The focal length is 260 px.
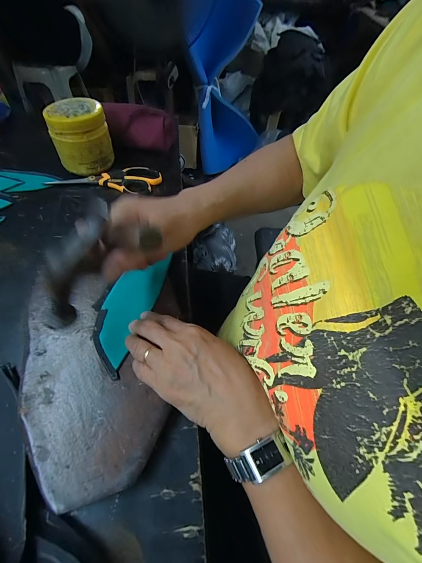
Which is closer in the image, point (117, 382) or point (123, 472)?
point (123, 472)

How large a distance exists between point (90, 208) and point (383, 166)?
0.423 meters

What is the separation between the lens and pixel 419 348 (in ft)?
0.413

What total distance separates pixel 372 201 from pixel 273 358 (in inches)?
5.09

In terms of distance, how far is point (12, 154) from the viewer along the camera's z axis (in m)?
0.523

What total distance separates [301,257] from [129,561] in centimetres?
27.9

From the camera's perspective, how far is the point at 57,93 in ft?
4.960

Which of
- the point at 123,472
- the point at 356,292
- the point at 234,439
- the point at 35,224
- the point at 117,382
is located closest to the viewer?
the point at 356,292

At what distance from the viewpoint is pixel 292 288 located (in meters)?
0.211

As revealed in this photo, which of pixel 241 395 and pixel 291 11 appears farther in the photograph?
pixel 291 11

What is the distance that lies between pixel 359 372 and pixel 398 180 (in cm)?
11.3

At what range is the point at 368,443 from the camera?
0.443 ft

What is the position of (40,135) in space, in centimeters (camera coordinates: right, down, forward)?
(-37.3, -32.0, 56.5)

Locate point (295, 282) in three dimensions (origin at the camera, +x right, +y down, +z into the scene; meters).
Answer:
(0.067, 0.001, 0.209)

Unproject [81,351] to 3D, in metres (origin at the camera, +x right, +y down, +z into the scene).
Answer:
(-0.143, 0.077, 0.282)

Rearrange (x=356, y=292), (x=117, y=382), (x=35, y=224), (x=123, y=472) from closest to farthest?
(x=356, y=292) < (x=123, y=472) < (x=117, y=382) < (x=35, y=224)

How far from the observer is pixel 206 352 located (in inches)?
8.92

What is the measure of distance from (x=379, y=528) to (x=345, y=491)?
0.71 inches

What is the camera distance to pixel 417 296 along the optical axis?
0.129 meters

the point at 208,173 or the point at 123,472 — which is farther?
the point at 208,173

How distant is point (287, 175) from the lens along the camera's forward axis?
31.6cm

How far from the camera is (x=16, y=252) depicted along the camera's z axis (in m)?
0.379

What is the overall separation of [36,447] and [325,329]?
264mm
